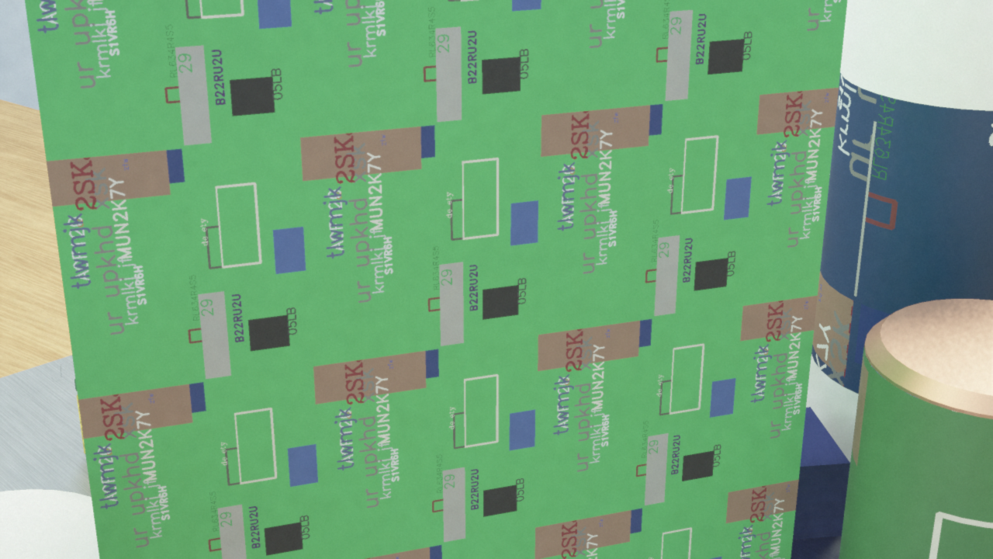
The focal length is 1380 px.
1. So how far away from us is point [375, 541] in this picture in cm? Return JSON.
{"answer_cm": 38.7}
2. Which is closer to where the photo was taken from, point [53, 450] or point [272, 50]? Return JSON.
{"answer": "point [272, 50]"}
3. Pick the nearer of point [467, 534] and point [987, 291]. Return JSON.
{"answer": "point [467, 534]"}
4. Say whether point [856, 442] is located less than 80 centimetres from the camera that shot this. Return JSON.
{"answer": true}
